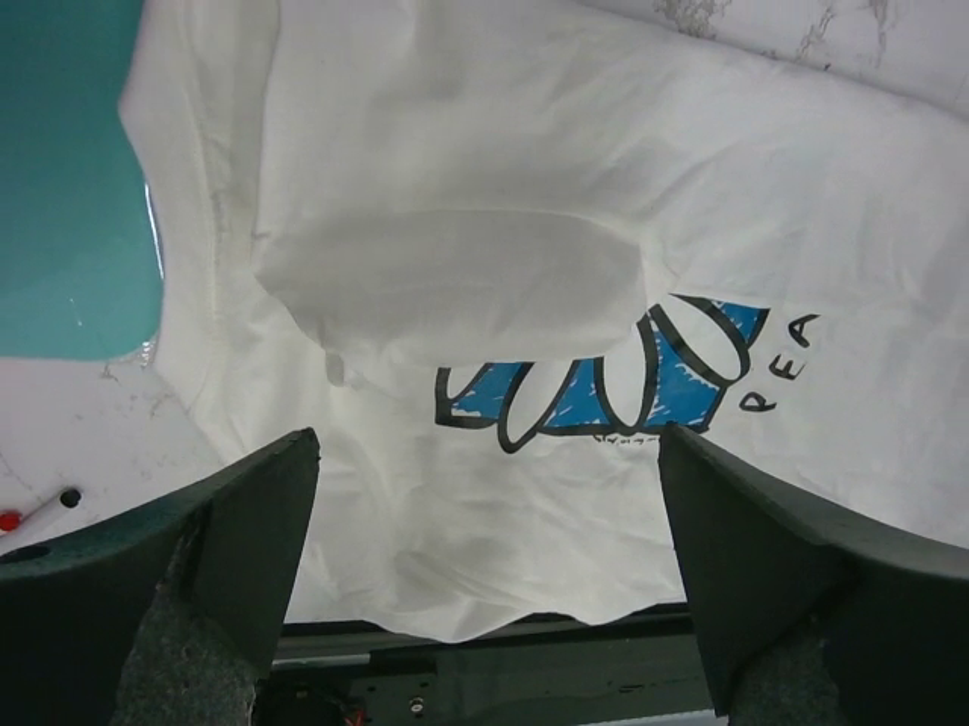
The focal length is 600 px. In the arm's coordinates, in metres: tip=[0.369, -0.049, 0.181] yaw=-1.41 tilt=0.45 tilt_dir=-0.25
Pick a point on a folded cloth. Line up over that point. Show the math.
Folded cloth: pixel (454, 197)
Going straight down, the gripper lands at: (425, 251)
Error right in the image ≈ 0.015 m
Error up in the image ≈ 0.026 m
Image right, in the arm's axes = (cos(yaw), sin(yaw)) = (cos(-1.41), sin(-1.41)) = (0.160, -0.987)
Image up, in the arm's axes = (-sin(yaw), cos(yaw)) = (0.987, 0.160)
Move = error right × image right + error up × image up = 0.015 × (0.160, -0.987) + 0.026 × (0.987, 0.160) = (0.028, -0.011) m
Target = tip + move = (0.369, -0.049) + (0.028, -0.011) = (0.397, -0.060) m
Distance to move = √(0.028² + (-0.011)²) = 0.030 m
Lined up already (within 0.02 m)? 0.030 ≥ 0.02, so no
